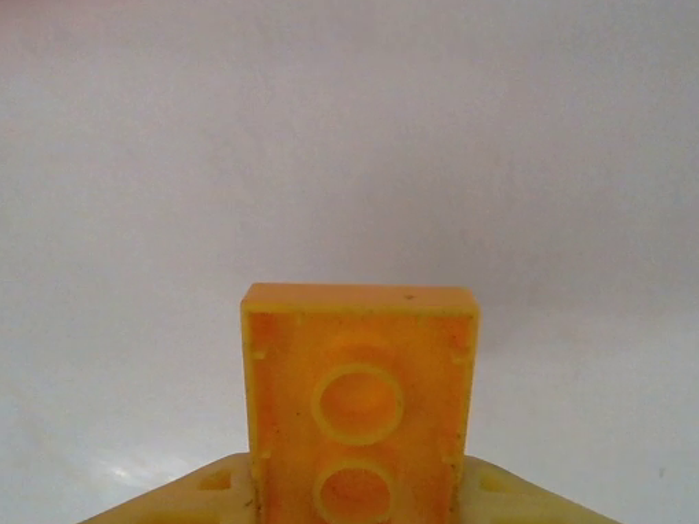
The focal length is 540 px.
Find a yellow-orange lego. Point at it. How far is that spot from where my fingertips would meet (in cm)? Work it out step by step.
Where the fingertips would meet: at (356, 487), depth: about 9.4 cm
Yellow-orange lego: at (359, 371), depth: about 7.1 cm
Ahead = object depth - fingertip depth = 7.1 - 9.4 = -2.3 cm
Right of the fingertips: about 0.0 cm
Down from the fingertips: about -2.4 cm
Straight-line distance = sqrt(ahead^2 + right^2 + down^2) = sqrt((-2.3)^2 + 0.0^2 + (-2.4)^2) = 3.3 cm
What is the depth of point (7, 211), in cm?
15.2
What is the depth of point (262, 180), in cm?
14.4
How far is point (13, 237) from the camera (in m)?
0.153
